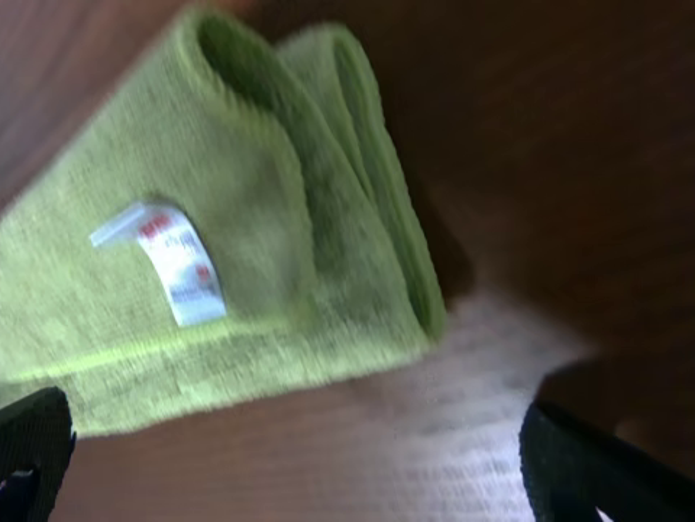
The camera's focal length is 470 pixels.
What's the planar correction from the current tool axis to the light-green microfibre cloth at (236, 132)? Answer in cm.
Left: 1.1cm, up: 5.6cm.

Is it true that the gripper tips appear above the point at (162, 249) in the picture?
No.

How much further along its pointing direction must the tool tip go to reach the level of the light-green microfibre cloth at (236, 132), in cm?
2.0cm.

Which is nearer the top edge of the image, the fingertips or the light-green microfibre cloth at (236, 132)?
The light-green microfibre cloth at (236, 132).

